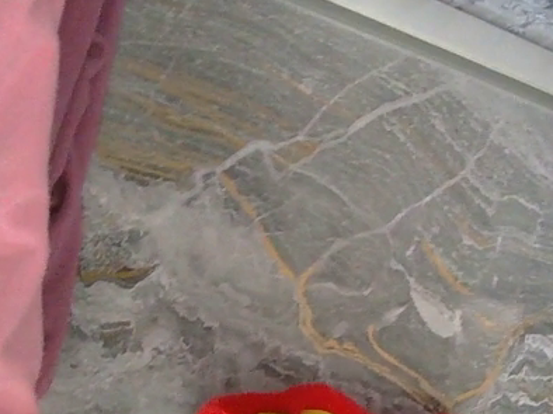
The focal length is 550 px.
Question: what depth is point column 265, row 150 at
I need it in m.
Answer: 0.211 m

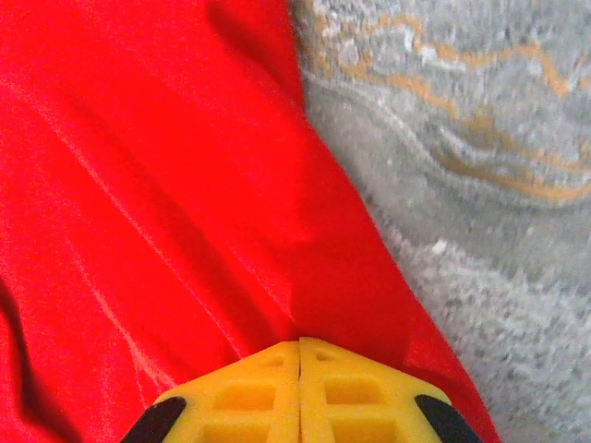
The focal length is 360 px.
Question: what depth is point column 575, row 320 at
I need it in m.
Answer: 0.072 m

